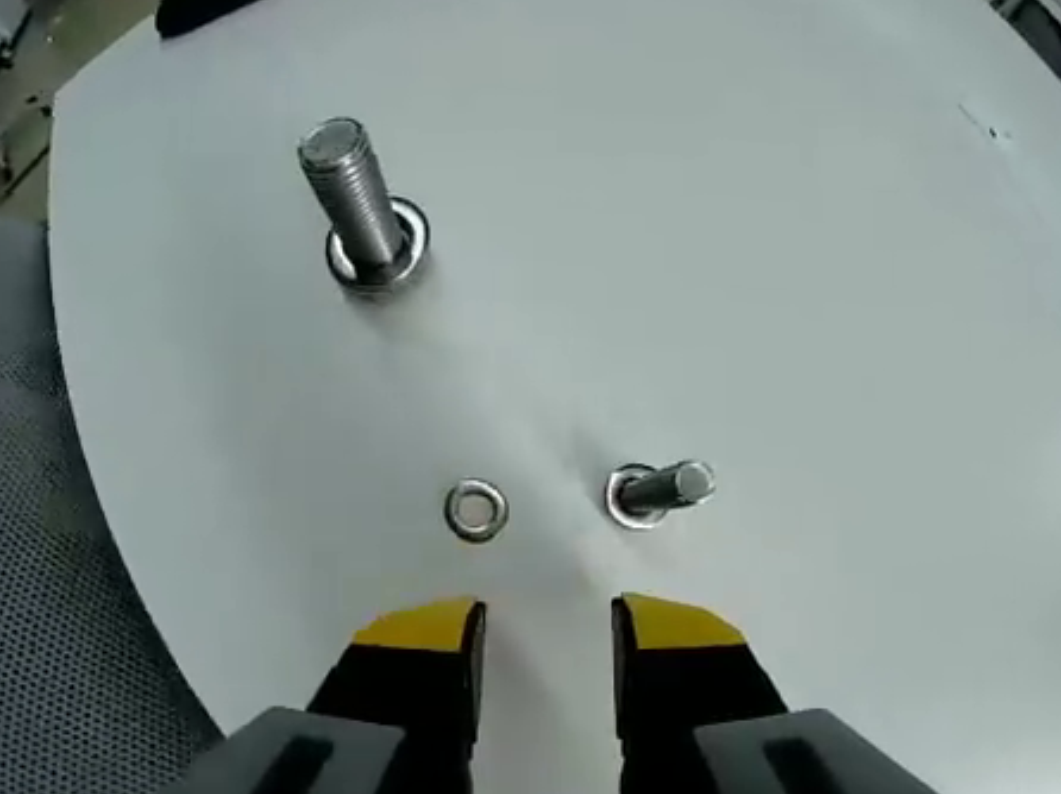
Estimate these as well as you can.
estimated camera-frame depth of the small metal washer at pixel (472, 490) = 15.1 cm
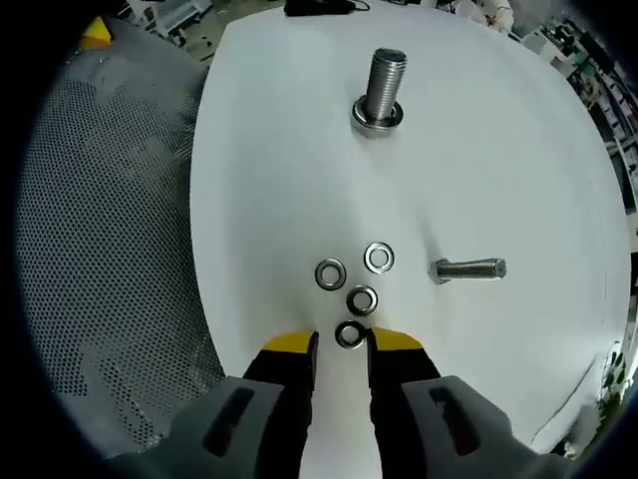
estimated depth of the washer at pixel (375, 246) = 12.9 cm
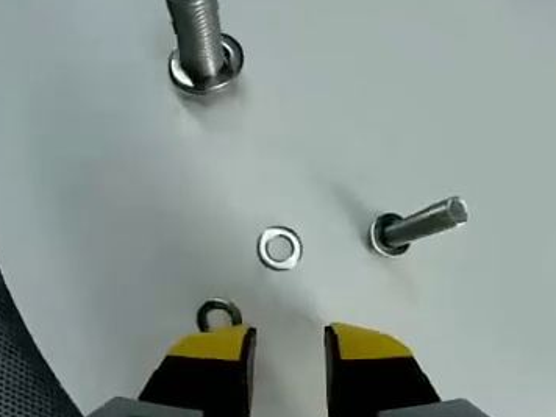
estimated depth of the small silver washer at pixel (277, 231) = 14.2 cm
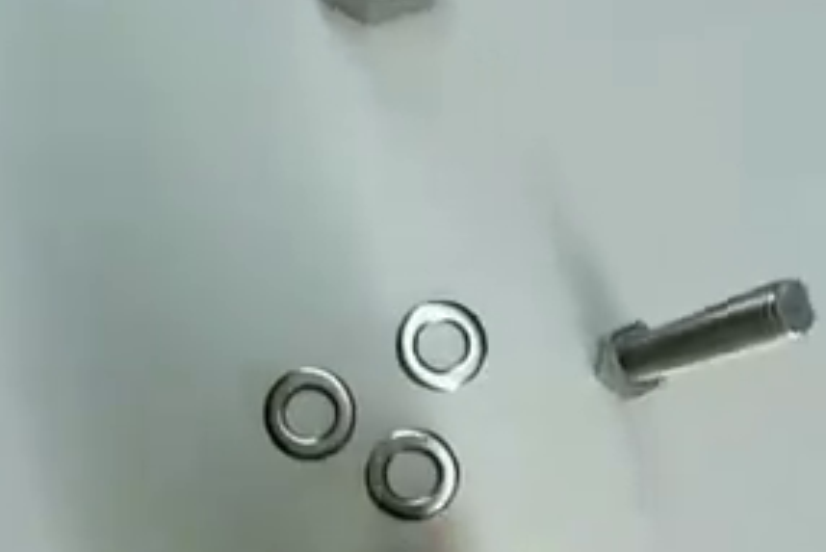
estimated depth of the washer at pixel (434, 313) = 13.1 cm
